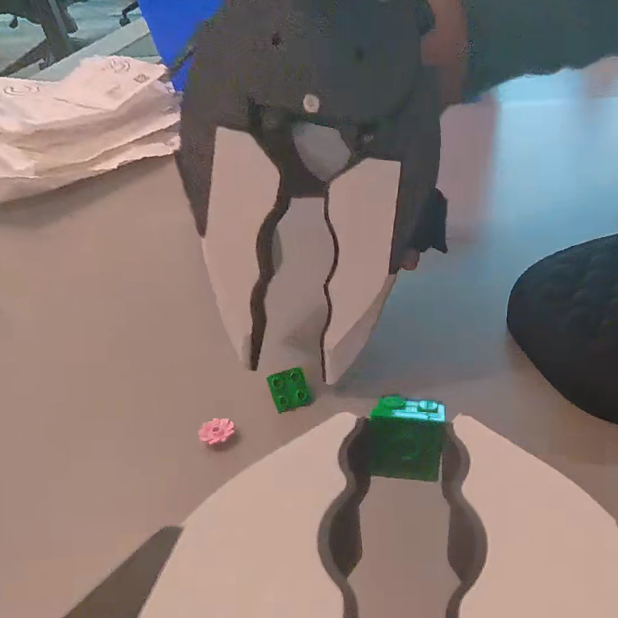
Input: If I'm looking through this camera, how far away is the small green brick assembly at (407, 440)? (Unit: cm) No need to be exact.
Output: Approximately 13 cm.
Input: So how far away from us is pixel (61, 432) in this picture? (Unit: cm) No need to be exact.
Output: 29 cm from the camera.
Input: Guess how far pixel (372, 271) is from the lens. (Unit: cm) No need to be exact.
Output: It's roughly 26 cm from the lens.
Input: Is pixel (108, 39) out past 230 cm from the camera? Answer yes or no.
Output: no
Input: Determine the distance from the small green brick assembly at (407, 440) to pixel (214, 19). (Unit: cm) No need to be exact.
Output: Somewhere around 18 cm.
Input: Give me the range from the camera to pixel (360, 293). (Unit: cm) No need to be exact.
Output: Depth: 26 cm.
